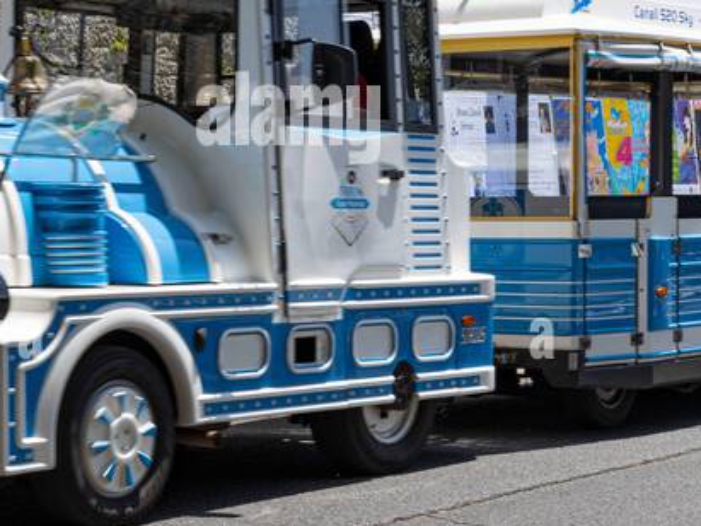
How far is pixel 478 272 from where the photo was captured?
448 inches

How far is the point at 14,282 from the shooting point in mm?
7370

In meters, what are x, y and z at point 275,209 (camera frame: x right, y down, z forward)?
(-0.34, -0.24, 8.52)

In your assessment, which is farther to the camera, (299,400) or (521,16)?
(521,16)

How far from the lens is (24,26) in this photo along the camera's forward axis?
9.02m

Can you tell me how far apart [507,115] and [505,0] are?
695mm

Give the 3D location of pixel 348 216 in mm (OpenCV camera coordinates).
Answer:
(-9, -222, 8932)

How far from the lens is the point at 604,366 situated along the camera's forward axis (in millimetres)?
11231

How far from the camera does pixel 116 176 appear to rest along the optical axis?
807cm

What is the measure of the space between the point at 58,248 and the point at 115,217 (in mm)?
403

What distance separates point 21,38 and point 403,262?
7.07 feet

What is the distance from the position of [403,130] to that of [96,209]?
210 centimetres

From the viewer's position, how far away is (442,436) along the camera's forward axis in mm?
10977

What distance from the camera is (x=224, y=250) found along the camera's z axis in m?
8.41

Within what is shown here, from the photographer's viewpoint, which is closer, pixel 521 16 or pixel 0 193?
pixel 0 193

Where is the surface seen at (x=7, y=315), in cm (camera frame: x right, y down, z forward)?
(-129, 20, 711)

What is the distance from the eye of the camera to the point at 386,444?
9.41m

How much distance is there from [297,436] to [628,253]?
2273 mm

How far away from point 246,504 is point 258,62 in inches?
77.8

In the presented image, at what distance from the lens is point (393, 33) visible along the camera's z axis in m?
9.17
